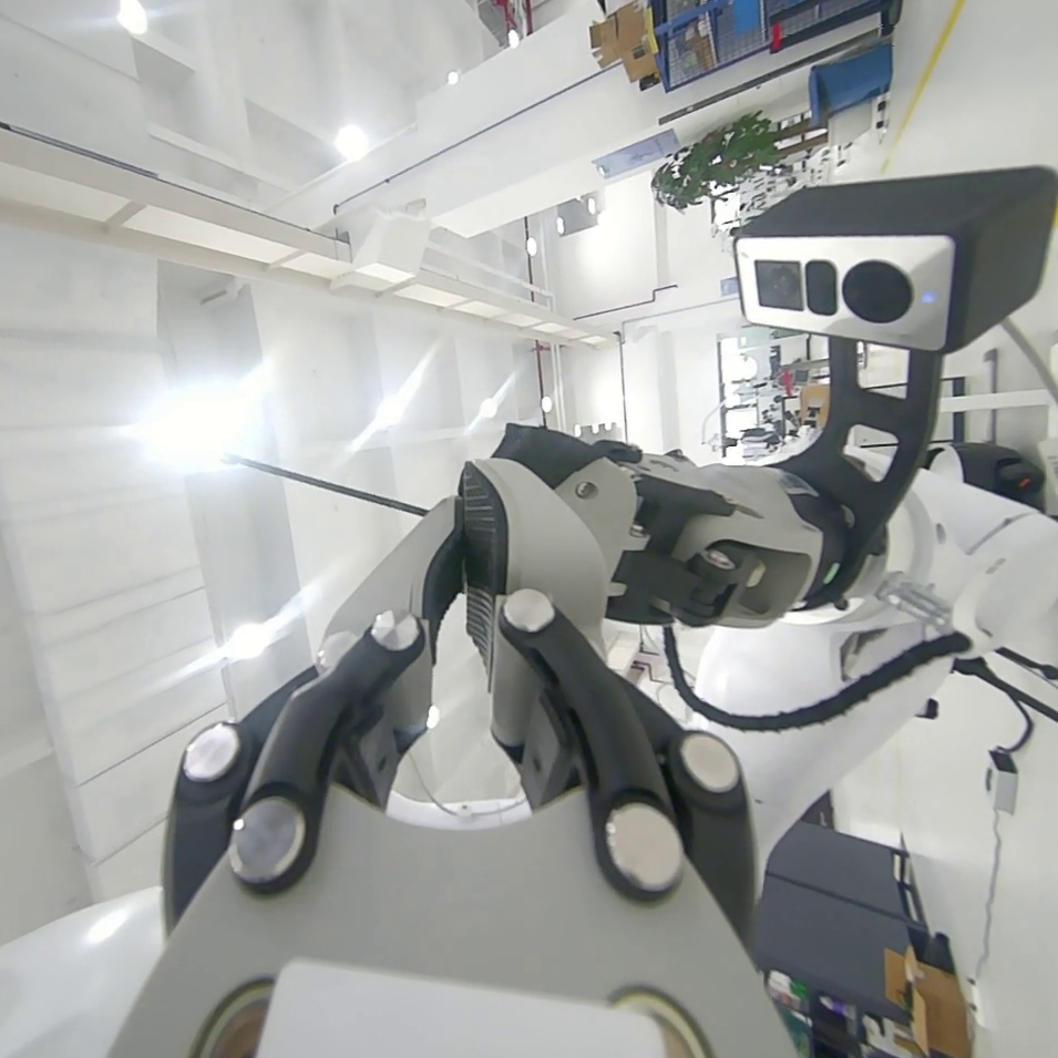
**Question:** If the goal is to get the box at column 936, row 1006 nearer the photo's vertical midline, should I tap its left or right side?
**Answer:** right

**Question:** Sliding the plant straight sideways out of the frame, which way is the shorter trip, left or right?
**Answer:** right

